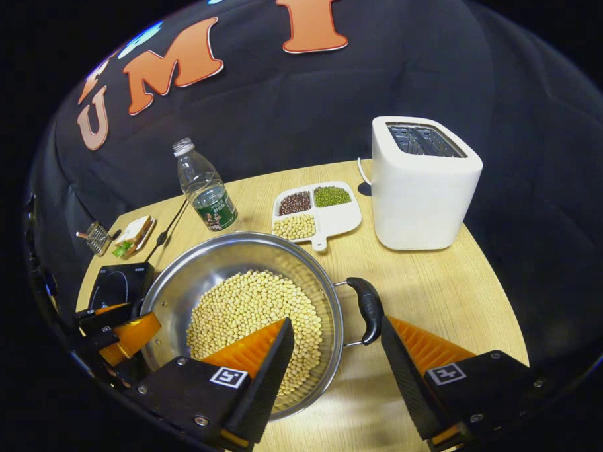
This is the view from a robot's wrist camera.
Which sits further from the lens, the spot at pixel (x=209, y=91) or the spot at pixel (x=219, y=252)?
the spot at pixel (x=209, y=91)
How far does the spot at pixel (x=258, y=253) lie from the point of view of this shot?
27.8 cm
Range to the spot at pixel (x=342, y=128)?
54.7 cm
Give an estimate of the distance between the spot at pixel (x=342, y=128) and the spot at pixel (x=258, y=253).
48.3 cm
What's the spatial distance between the spot at pixel (x=241, y=224) and the spot at pixel (x=209, y=91)?
45.8 cm
the depth at the spot at pixel (x=241, y=224)?
37.7 cm
i need the depth for the spot at pixel (x=305, y=341)
19.8 cm
